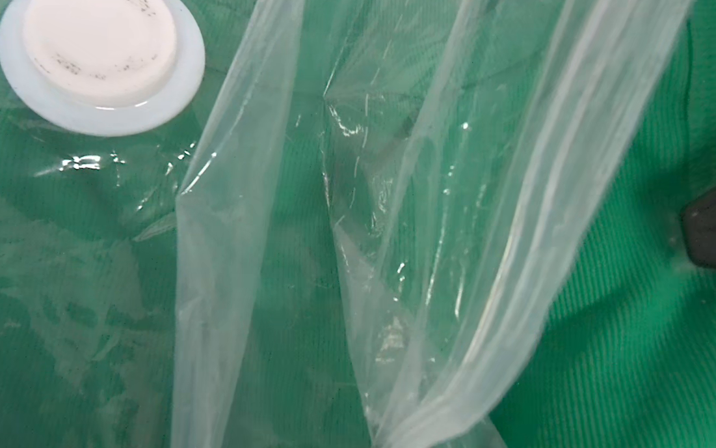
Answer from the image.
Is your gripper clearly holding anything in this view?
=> Not that can be seen.
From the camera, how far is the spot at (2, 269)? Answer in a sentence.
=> Relative to the camera, the spot at (2, 269) sits at a depth of 12.4 cm.
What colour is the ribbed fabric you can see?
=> Green
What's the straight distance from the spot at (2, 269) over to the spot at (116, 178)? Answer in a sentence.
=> A string stretched from the spot at (2, 269) to the spot at (116, 178) would measure 3.8 cm.
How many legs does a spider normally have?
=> A spider normally has eight legs.
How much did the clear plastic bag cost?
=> I can't tell the bag's price from the photo.
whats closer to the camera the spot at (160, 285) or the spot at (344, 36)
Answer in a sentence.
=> Of the two, the spot at (160, 285) and the spot at (344, 36), the one nearest the camera is the spot at (160, 285).
